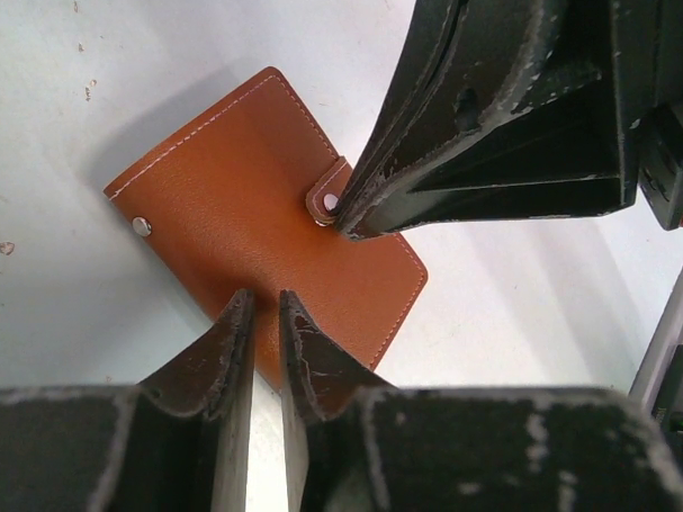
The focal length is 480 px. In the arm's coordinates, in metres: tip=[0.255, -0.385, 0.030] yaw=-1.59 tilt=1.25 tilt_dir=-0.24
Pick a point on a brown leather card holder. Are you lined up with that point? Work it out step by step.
Brown leather card holder: at (242, 208)
Spot straight below the gripper: (229, 311)
Error right in the image ≈ -0.008 m, ignoring height (the point only appears right of the landing spot because of the viewpoint)
Error up in the image ≈ 0.031 m
Image right, in the arm's axes = (cos(yaw), sin(yaw)) = (cos(-1.59), sin(-1.59)) = (-0.019, -1.000)
Image up, in the arm's axes = (-sin(yaw), cos(yaw)) = (1.000, -0.019)
Move = error right * image right + error up * image up = -0.008 * (-0.019, -1.000) + 0.031 * (1.000, -0.019) = (0.031, 0.007) m
Target = tip + move = (0.255, -0.385) + (0.031, 0.007) = (0.286, -0.378) m
Length of the move = sqrt(0.031^2 + 0.007^2) = 0.032 m
Lined up (within 0.02 m)? 0.032 >= 0.02, so no
